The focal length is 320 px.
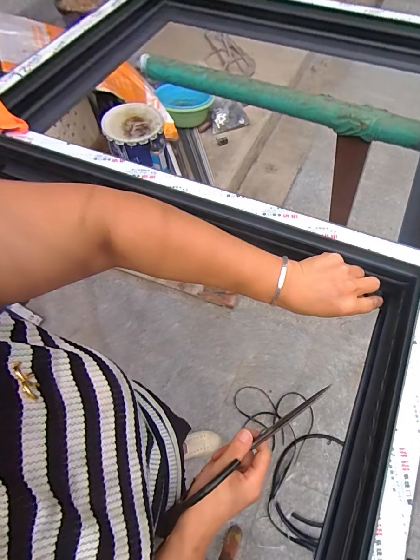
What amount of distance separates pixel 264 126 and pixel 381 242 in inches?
78.81

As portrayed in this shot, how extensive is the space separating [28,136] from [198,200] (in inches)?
11.89

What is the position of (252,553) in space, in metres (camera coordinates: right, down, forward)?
(0.166, 1.071, 1.072)

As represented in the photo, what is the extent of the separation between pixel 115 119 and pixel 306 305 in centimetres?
167.7

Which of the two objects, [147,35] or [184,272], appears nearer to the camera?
[184,272]

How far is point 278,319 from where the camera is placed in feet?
5.140

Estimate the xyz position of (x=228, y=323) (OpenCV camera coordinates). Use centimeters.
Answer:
(10.9, 24.3, 160.9)

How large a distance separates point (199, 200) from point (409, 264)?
0.950 ft

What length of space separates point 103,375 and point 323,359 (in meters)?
1.376

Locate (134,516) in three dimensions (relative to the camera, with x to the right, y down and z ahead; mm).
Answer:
(-67, 215, 265)

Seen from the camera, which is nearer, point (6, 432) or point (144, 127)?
point (6, 432)

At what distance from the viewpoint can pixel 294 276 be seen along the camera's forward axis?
1.219 ft

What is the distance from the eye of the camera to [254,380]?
1.443 meters

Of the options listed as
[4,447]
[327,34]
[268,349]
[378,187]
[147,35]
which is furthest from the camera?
[378,187]

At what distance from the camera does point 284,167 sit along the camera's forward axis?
2181 mm

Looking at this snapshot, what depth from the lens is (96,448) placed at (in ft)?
0.874

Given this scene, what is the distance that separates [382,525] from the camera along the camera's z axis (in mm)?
224

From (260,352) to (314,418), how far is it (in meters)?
0.398

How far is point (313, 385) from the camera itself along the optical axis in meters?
1.401

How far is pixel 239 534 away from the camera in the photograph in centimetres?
105.8

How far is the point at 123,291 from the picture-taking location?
5.927 feet

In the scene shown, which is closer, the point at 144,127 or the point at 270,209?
the point at 270,209

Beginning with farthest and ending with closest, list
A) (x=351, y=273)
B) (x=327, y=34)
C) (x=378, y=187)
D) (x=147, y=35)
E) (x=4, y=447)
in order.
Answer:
(x=378, y=187)
(x=147, y=35)
(x=327, y=34)
(x=351, y=273)
(x=4, y=447)
